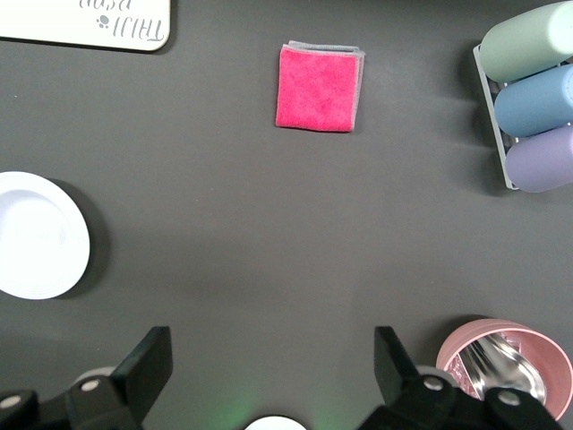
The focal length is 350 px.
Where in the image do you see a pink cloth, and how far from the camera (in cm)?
(320, 88), 51.3 cm

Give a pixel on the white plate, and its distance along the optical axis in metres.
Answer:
(37, 236), 0.604 metres

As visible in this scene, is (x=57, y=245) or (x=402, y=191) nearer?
(x=402, y=191)

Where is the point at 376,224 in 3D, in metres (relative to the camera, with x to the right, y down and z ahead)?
(0.142, 0.014, 0.566)

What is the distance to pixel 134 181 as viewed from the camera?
579 millimetres

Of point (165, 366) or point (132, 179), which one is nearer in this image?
point (165, 366)

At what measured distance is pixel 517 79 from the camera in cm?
47.2

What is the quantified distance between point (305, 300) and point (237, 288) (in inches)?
4.72

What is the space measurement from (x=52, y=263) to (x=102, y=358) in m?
0.202

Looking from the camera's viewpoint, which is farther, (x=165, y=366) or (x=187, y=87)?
(x=187, y=87)

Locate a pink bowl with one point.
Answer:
[506, 367]

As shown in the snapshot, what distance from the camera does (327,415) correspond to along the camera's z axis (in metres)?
0.635

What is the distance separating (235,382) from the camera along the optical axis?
25.06 inches

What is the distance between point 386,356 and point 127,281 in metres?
0.590

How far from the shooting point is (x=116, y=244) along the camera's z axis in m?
0.605

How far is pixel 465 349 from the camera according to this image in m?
0.579

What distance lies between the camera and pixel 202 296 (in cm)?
61.1

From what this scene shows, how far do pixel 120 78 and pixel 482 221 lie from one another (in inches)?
24.50

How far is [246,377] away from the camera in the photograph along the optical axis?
2.078ft

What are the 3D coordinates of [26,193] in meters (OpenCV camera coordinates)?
(-0.439, -0.038, 0.573)
